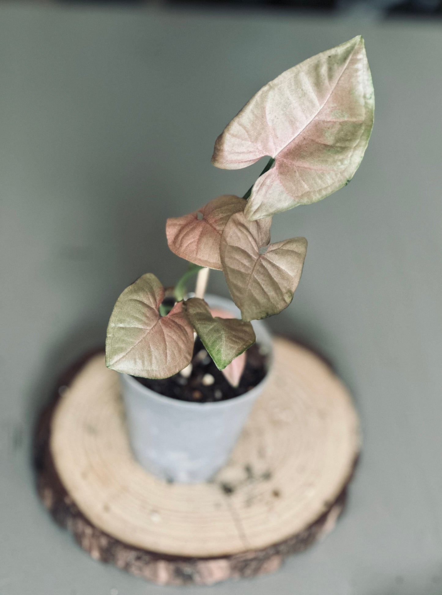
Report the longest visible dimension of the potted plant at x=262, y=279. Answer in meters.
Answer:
From one end to the other, the potted plant at x=262, y=279 is roughly 0.186 meters.
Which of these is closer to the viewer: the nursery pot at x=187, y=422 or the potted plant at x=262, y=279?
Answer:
Comparing how far the nursery pot at x=187, y=422 and the potted plant at x=262, y=279 are from the camera, the nearer is the potted plant.
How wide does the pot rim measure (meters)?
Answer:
The real-world width of the pot rim is close to 0.060 meters.
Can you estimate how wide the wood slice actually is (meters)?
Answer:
Edge to edge, the wood slice spans 0.166 meters.
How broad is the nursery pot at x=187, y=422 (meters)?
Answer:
The real width of the nursery pot at x=187, y=422 is roughly 0.067 meters.
